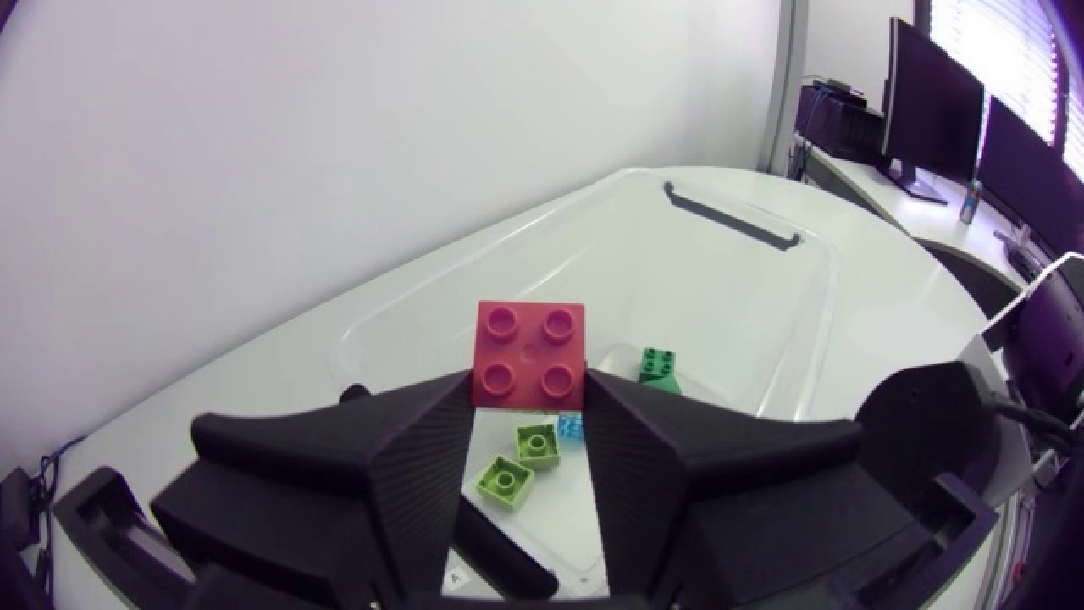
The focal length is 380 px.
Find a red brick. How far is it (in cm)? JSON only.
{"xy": [529, 354], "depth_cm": 10.4}
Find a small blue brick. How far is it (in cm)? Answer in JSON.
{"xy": [569, 429], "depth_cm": 29.7}
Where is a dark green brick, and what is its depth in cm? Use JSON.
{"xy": [659, 363], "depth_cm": 33.5}
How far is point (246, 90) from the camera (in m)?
0.285
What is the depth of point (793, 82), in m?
0.637
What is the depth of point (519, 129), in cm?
55.2
